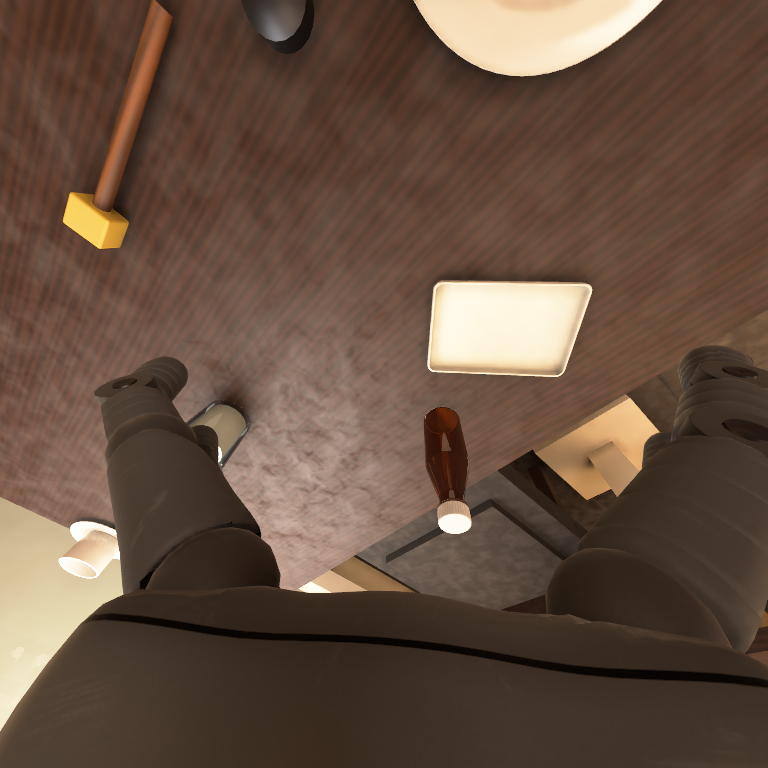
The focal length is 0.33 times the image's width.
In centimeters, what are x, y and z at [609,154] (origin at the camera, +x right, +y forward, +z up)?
(22.0, 28.1, 22.4)

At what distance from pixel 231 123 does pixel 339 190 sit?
123 mm

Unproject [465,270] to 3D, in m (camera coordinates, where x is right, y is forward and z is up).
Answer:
(0.098, 0.345, 0.136)

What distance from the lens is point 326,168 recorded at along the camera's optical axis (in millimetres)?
308

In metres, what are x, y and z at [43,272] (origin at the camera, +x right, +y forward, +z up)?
(-0.469, 0.396, 0.153)

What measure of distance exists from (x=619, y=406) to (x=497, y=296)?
1213mm

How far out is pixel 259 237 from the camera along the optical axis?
0.348 metres

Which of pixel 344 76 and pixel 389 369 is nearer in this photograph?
pixel 344 76

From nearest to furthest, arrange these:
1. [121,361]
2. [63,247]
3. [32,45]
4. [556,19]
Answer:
[556,19] < [32,45] < [63,247] < [121,361]

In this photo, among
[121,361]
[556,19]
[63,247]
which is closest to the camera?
[556,19]

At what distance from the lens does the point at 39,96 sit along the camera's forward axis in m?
0.300

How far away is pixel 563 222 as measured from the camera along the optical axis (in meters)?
0.312

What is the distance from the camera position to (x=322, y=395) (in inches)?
17.85

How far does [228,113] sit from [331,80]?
0.111m

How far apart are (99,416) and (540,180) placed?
763 mm

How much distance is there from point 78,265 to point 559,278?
0.620 metres

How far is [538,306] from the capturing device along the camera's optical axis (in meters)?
0.354

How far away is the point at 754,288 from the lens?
1.068ft

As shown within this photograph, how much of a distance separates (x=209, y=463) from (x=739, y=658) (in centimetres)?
8.2

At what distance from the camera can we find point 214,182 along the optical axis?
0.324 m

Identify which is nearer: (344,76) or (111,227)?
(344,76)

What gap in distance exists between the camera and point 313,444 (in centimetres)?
50.7

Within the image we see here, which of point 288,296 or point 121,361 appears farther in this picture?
point 121,361
